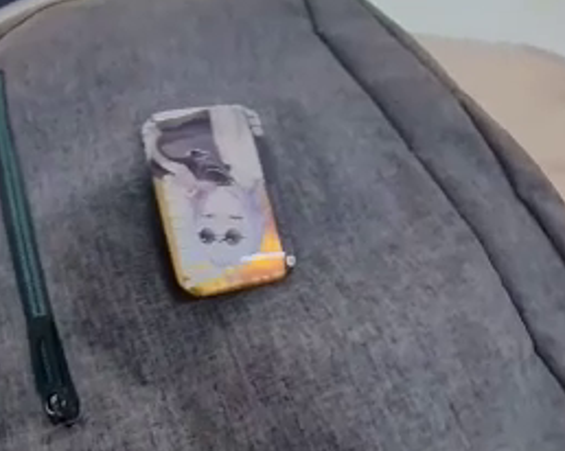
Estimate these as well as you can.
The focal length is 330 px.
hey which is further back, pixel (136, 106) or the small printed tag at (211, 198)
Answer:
Looks like pixel (136, 106).
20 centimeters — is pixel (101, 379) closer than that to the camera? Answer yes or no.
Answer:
yes
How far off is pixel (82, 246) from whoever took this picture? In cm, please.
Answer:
Looks like 10.9 centimeters.
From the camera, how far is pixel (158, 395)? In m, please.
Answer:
It's about 0.086 meters away.
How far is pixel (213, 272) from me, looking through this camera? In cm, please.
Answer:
That's 10.4 centimeters.
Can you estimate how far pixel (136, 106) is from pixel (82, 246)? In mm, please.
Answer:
The distance is about 73 millimeters.
